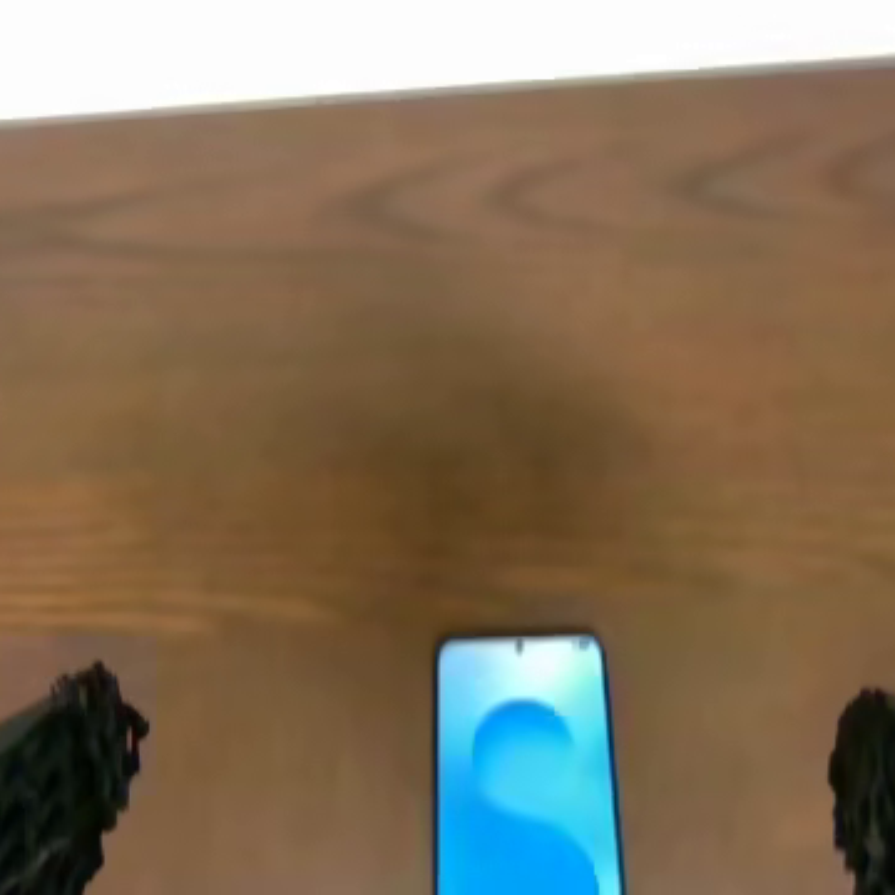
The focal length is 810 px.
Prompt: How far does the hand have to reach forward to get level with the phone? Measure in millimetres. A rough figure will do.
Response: 164 millimetres

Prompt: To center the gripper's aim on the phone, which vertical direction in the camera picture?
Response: down

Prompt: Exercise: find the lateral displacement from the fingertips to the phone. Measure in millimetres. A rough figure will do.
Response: right 19 millimetres

